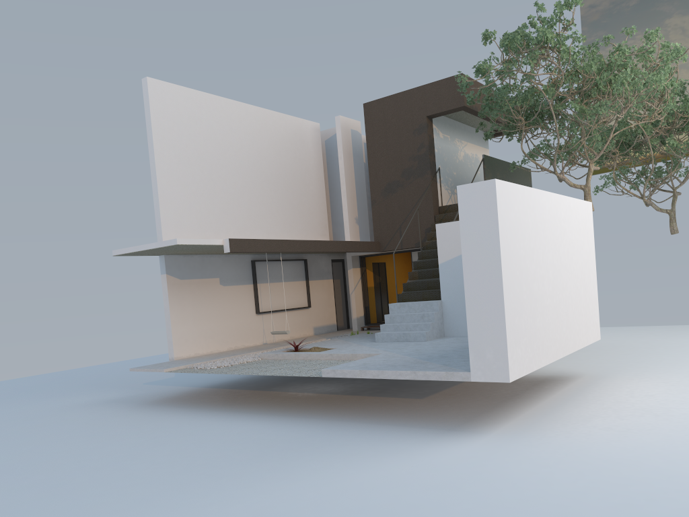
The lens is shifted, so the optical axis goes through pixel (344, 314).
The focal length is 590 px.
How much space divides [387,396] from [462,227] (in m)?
3.94

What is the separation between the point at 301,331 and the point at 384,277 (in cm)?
332

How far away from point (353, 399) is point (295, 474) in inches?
155

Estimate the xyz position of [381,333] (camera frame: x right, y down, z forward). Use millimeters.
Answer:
(731, 376, 11846)

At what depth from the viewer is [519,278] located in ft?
23.9

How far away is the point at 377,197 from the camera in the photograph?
49.3 feet

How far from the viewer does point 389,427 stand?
789cm

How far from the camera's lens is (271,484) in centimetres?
596

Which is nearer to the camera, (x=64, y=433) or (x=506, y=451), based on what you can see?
(x=506, y=451)

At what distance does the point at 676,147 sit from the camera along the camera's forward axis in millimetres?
15866

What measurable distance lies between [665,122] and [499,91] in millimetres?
6530

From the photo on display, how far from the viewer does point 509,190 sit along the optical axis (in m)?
7.12

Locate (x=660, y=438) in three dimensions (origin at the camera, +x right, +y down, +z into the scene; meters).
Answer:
(3.40, 1.33, 6.40)

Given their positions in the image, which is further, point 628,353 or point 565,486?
point 628,353

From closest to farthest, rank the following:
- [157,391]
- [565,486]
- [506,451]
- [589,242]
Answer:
[565,486]
[506,451]
[589,242]
[157,391]

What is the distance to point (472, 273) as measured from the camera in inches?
278

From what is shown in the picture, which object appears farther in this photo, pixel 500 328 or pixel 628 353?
pixel 628 353

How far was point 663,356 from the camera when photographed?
11.9 m

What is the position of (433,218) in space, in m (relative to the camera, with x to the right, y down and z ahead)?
(2.12, -2.29, 14.14)

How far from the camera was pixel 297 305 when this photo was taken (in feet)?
50.6

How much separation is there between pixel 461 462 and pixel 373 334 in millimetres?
7720

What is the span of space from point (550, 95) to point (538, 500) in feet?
27.3

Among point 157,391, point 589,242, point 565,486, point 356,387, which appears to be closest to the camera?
point 565,486
